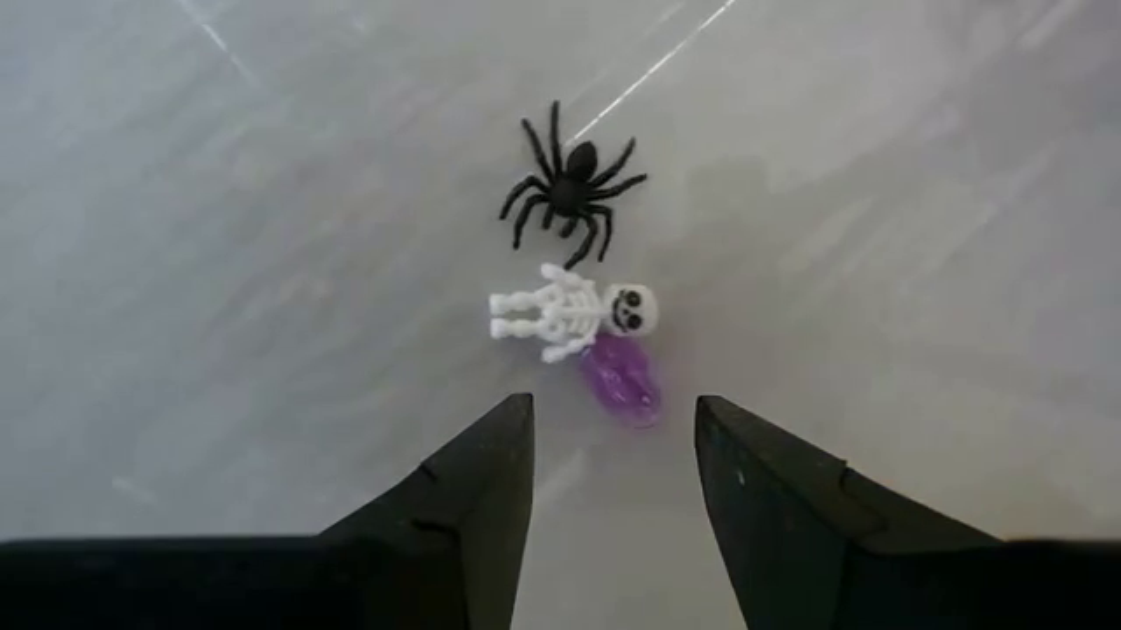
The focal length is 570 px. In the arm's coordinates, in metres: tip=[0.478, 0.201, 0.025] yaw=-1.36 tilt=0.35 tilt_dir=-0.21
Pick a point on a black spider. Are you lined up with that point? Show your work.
Black spider: at (564, 177)
Where the gripper would land: (598, 402)
Error right in the image ≈ -0.008 m
Error up in the image ≈ 0.050 m
Image right, in the arm's axes = (cos(yaw), sin(yaw)) = (cos(-1.36), sin(-1.36)) = (0.209, -0.978)
Image up, in the arm's axes = (-sin(yaw), cos(yaw)) = (0.978, 0.209)
Move = error right × image right + error up × image up = -0.008 × (0.209, -0.978) + 0.050 × (0.978, 0.209) = (0.047, 0.018) m
New position = tip + move = (0.478, 0.201) + (0.047, 0.018) = (0.525, 0.219) m
Distance to move = √(0.047² + 0.018²) = 0.050 m
Lined up (within 0.02 m)? 0.050 ≥ 0.02, so no
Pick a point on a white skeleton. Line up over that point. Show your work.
White skeleton: at (575, 312)
Where the gripper would land: (598, 402)
Error right in the image ≈ -0.007 m
Error up in the image ≈ 0.021 m
Image right, in the arm's axes = (cos(yaw), sin(yaw)) = (cos(-1.36), sin(-1.36)) = (0.209, -0.978)
Image up, in the arm's axes = (-sin(yaw), cos(yaw)) = (0.978, 0.209)
Move = error right × image right + error up × image up = -0.007 × (0.209, -0.978) + 0.021 × (0.978, 0.209) = (0.019, 0.011) m
New position = tip + move = (0.478, 0.201) + (0.019, 0.011) = (0.497, 0.212) m
Distance to move = √(0.019² + 0.011²) = 0.022 m
Lined up before the move (within 0.02 m)? 0.022 ≥ 0.02, so no
